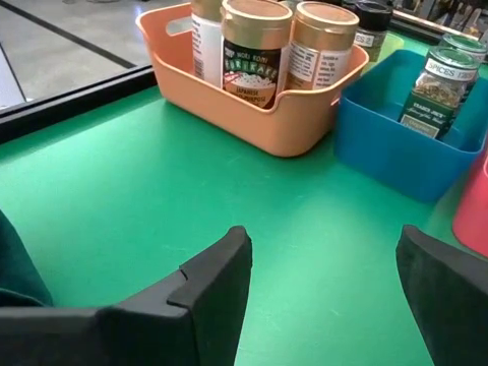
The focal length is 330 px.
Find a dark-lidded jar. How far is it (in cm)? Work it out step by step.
Location: (448, 71)
Endpoints: (416, 81), (460, 101)
Size in the image = sqrt((460 - 416)^2 + (101 - 81)^2) = 48 px
Real size: about 4.1 cm
Depth = focal length * real size / size in the image = 330 * 4.1 / 48 = 28.2 cm
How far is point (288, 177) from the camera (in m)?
0.298
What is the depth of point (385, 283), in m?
0.234
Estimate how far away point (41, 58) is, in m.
2.057
